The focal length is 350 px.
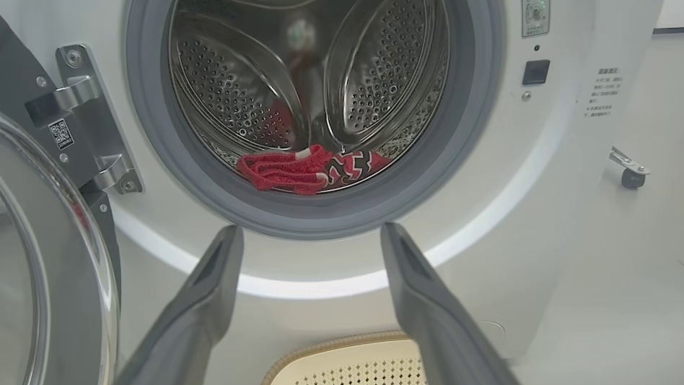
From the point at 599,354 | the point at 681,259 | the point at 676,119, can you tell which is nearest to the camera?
the point at 599,354

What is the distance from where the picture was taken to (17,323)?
0.601 feet

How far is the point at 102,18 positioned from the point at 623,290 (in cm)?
87.0

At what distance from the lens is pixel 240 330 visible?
0.414m

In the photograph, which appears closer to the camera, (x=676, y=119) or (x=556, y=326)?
(x=556, y=326)

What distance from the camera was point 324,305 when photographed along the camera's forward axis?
40.7 centimetres

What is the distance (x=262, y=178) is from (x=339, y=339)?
0.225 meters

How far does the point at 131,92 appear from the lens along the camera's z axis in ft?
0.877

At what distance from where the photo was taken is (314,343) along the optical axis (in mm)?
443

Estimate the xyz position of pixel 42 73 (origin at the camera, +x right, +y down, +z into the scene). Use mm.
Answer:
(-198, -80, 208)

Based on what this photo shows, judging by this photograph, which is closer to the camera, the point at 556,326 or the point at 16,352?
the point at 16,352

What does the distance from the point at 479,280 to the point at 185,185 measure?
0.345m

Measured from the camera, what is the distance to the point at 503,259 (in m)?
0.412

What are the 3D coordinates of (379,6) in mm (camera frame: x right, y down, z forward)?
(58, -288, 548)

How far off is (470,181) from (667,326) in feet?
1.736

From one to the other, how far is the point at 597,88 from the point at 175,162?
1.227 feet

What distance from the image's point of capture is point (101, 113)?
26.8cm

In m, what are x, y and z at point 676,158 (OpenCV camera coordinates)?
(0.955, -0.097, 1.049)

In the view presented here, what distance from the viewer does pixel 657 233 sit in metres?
0.793

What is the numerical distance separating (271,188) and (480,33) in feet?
0.831

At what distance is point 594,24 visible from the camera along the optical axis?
28.4 centimetres

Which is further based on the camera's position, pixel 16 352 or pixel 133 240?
pixel 133 240

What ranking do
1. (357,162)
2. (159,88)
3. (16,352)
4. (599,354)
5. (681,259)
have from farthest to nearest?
(681,259) → (599,354) → (357,162) → (159,88) → (16,352)
